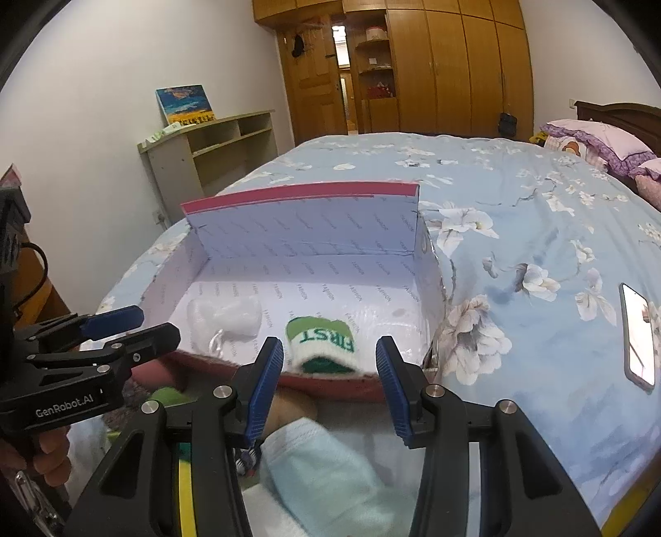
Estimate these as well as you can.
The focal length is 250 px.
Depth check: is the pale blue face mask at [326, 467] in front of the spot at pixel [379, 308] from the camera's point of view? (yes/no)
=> yes
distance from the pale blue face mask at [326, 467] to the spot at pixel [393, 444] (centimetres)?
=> approximately 5.3 cm
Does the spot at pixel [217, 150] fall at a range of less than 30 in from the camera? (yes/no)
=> no
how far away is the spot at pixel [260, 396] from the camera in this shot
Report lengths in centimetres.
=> approximately 7.8 cm
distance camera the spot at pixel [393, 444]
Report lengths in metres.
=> approximately 0.138 m
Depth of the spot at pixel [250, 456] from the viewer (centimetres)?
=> approximately 12.5 cm
